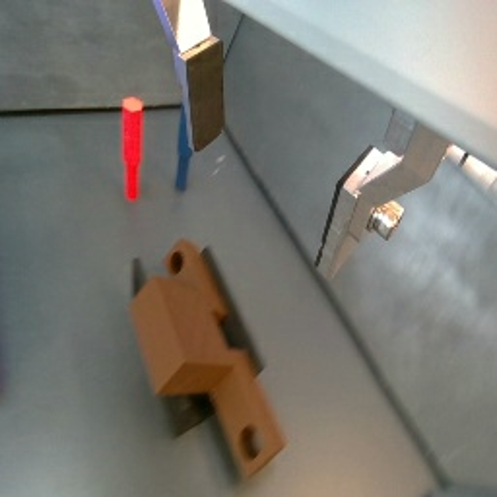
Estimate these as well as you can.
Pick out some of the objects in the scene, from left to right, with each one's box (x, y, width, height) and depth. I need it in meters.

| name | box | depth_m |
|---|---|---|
| red plastic peg | [122, 97, 22, 105] | 0.328 |
| brown plastic block | [130, 241, 155, 237] | 0.224 |

